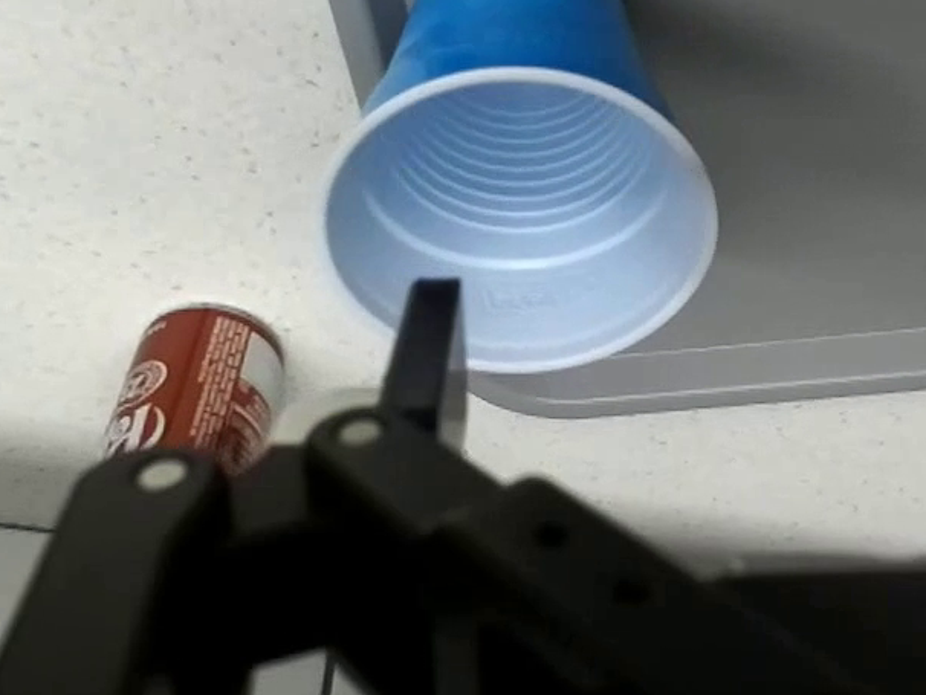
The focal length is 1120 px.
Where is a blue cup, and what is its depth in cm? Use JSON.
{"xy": [521, 179], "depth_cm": 31.8}
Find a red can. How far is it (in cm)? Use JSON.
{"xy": [202, 397], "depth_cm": 40.2}
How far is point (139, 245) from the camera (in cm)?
42.1
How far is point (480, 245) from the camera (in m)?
0.30
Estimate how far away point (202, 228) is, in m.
0.41
